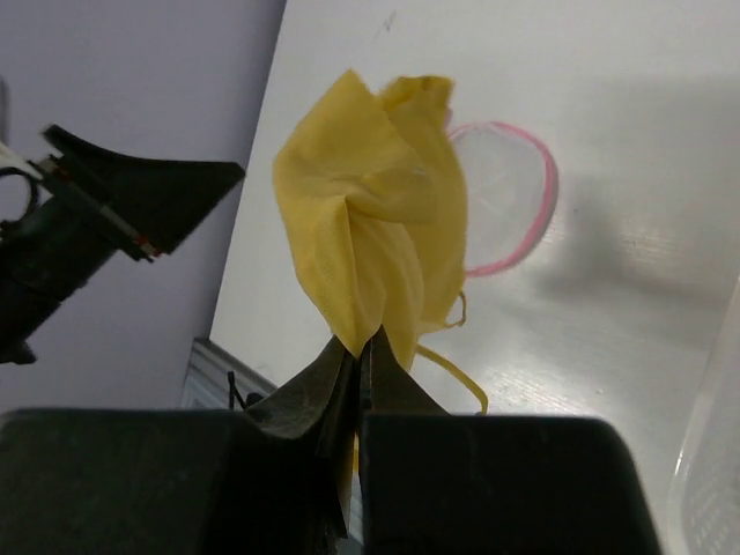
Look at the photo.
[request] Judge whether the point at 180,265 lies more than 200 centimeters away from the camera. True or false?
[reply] False.
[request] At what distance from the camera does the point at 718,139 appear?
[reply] 35.2 centimeters.
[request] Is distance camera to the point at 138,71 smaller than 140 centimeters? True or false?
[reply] True.
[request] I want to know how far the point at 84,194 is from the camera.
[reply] 28.8 centimeters.
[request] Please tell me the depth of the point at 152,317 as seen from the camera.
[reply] 75.0 centimeters.
